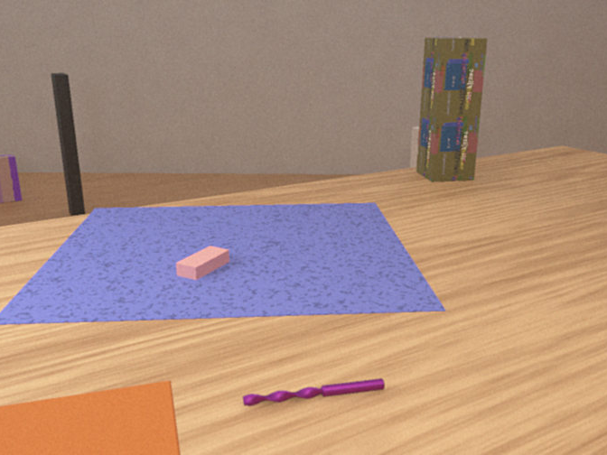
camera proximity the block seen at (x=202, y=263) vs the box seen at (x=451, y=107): block
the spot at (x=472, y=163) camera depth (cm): 89.9
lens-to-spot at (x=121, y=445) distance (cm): 21.5
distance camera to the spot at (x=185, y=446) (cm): 33.1
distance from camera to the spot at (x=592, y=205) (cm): 78.1
